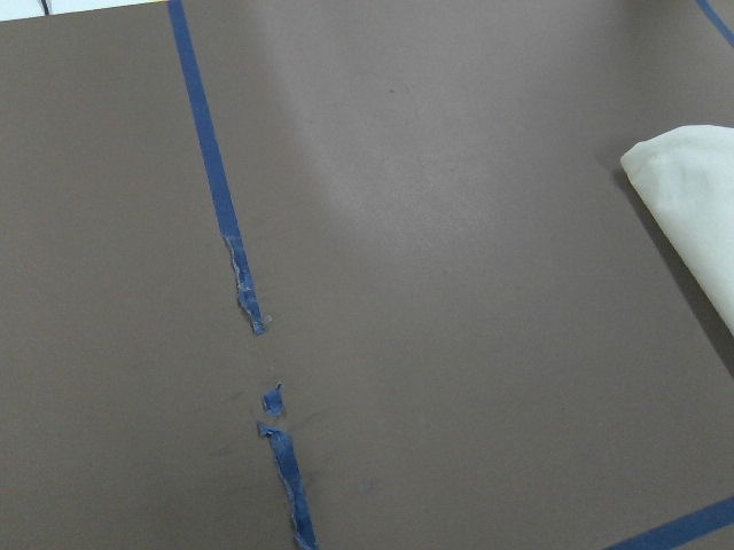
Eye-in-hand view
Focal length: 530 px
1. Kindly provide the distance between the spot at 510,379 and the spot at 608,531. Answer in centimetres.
7.8
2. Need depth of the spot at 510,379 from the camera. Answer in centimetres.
26.7
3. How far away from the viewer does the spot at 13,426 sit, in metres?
0.238
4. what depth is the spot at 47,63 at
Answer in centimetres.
33.5
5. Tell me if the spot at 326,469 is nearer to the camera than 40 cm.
yes
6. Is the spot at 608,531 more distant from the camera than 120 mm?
yes
